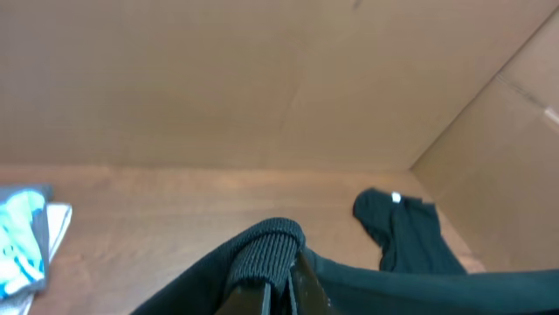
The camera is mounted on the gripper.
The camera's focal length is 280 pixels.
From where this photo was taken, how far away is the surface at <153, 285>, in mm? 577
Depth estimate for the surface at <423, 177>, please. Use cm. 115.6
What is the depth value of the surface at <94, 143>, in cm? 67.6
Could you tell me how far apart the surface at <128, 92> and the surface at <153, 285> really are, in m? 0.406
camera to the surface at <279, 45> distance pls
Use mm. 613
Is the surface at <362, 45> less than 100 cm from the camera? Yes
